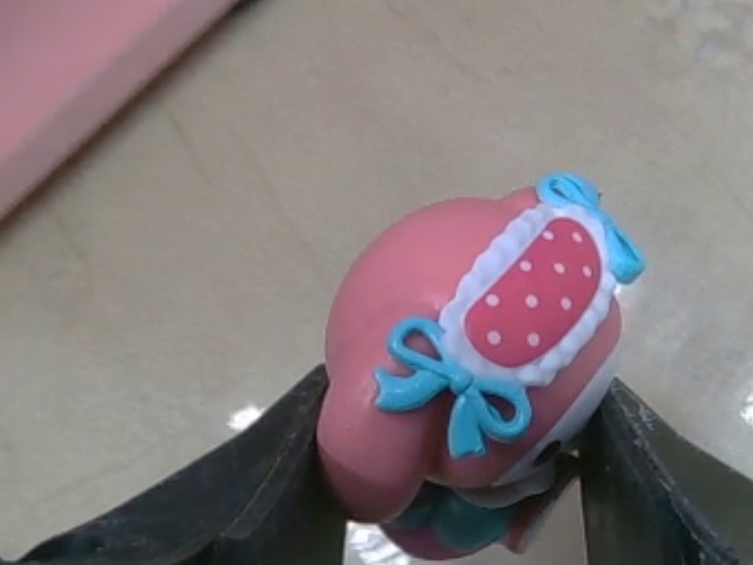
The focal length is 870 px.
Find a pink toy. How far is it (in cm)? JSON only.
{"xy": [472, 322], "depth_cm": 11.0}
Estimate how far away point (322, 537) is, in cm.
7.7
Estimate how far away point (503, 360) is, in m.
0.11
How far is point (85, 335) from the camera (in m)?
0.24
